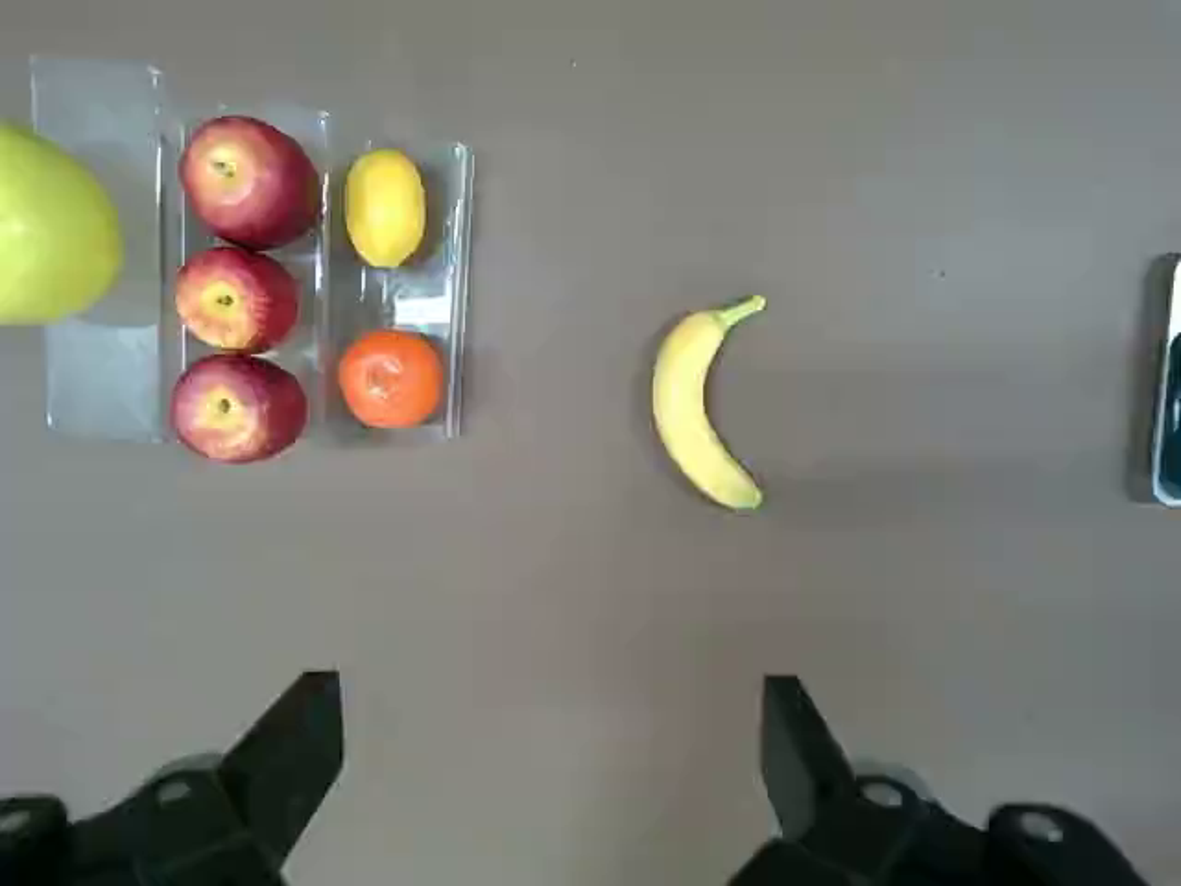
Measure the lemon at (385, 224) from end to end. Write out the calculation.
Actual size ≈ 8.1 cm
Edge pixels: (385, 150), (385, 266)
Apparent size = 266 - 150 = 116 px
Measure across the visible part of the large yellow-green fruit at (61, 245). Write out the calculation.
Actual size ≈ 9.2 cm
Edge pixels: (61, 150), (61, 316)
Apparent size = 316 - 150 = 166 px
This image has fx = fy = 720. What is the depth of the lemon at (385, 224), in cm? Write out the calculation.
Distance from the camera = focal length × actual size / apparent size = 720 × 8.1 / 116 = 50.3 cm
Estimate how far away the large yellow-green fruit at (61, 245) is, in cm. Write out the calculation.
Distance from the camera = focal length × actual size / apparent size = 720 × 9.2 / 166 = 39.9 cm
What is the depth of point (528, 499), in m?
0.610
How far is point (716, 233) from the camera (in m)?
0.572
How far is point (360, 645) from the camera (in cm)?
63.2
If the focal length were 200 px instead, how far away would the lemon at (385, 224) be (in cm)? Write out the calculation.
Distance from the camera = focal length × actual size / apparent size = 200 × 8.1 / 116 = 14.0 cm
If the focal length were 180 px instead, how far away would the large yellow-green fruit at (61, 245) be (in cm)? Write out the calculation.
Distance from the camera = focal length × actual size / apparent size = 180 × 9.2 / 166 = 10.0 cm
